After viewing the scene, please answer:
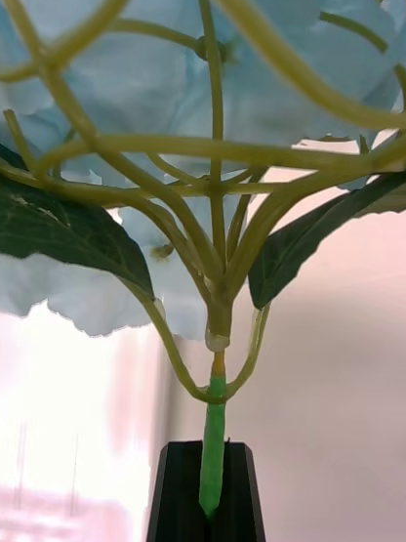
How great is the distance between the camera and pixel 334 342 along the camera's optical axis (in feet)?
1.039

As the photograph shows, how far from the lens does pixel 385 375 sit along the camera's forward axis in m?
0.313

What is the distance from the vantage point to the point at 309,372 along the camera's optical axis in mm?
319

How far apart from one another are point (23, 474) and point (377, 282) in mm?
340

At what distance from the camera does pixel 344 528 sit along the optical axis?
31.8cm

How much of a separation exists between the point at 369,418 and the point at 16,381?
30.0cm

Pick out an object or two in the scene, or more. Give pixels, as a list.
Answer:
- blue flower [173,75]

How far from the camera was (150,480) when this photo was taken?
1.072 ft

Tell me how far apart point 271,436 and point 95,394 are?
15.3 centimetres

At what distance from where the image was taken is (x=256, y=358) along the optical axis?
1.055 ft

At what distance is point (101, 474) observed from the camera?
0.326 m

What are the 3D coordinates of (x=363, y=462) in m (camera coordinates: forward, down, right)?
(0.315, 0.158, 0.133)

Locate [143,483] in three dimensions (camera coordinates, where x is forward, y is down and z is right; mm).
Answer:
(323, 178, -49)

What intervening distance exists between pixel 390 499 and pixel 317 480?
0.199 ft

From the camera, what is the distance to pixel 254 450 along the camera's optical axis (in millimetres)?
324
